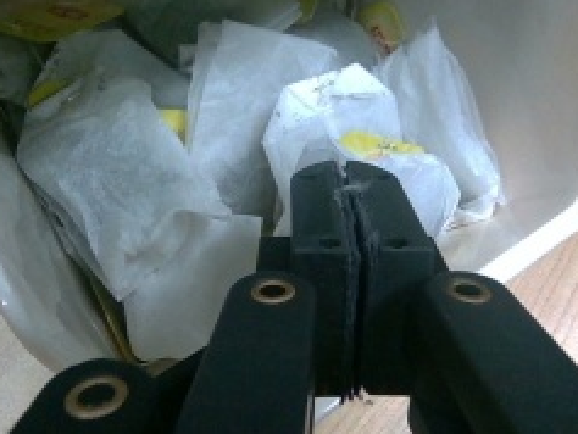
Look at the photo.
### Going by depth from the camera, is the white box seen at <552, 54> the nearer one relative to the spot at pixel <520, 330>? Reply YES or NO.
NO.

### how far between the spot at pixel <128, 47> and the white box seen at <552, 54>
Report lengths in metres. Number only.
0.115

### Checking: how far is the spot at pixel <379, 128> from the spot at pixel <364, 242>? Report lengths in metres. Number only.
0.065

### Need depth of the spot at pixel <128, 47> from the camera. Report lengths in metres. Number only.
0.148

### Which one is farther, camera-wise: the spot at pixel <364, 242> or the spot at pixel <84, 1>?
spot at pixel <84, 1>

### The spot at pixel <520, 330> is how far from the spot at pixel <84, 1>? Report lengths in metres. Number only.
0.155

### If I'm looking through this camera, how far away is the spot at pixel <379, 128>? Report lengths in metres. Number only.
0.144

